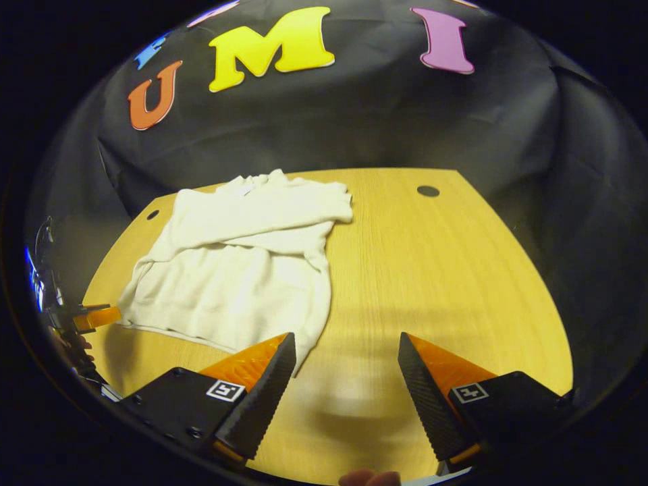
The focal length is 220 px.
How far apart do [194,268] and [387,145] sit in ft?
1.895

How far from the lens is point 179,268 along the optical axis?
1.143 ft

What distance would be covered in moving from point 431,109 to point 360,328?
60.1cm

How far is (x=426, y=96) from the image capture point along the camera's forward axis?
39.0 cm

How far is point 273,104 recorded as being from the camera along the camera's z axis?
457mm

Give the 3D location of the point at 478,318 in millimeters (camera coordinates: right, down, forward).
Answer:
(199, 113, 215)

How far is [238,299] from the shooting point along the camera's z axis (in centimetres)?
27.7

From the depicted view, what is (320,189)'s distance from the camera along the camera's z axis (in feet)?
1.639

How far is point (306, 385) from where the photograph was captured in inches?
7.57

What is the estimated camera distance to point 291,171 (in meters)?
0.628

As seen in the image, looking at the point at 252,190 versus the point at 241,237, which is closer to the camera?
the point at 241,237

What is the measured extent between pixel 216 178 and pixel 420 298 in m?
0.733

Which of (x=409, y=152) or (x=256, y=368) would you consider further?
(x=409, y=152)

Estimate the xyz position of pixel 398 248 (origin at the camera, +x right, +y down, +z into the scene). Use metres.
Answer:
(0.122, 0.009, 0.338)

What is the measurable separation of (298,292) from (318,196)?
26.9 centimetres

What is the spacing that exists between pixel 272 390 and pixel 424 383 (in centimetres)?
7.8

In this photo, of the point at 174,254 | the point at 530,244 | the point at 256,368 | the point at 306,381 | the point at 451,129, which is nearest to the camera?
the point at 256,368

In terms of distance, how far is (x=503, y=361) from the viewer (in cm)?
15.6

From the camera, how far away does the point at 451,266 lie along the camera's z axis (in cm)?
28.9

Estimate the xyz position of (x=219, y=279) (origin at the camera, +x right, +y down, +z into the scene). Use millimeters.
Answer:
(-174, 65, 323)

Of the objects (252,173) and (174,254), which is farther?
(252,173)

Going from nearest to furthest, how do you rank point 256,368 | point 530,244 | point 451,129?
point 256,368 → point 451,129 → point 530,244

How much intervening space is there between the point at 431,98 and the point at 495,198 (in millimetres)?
456
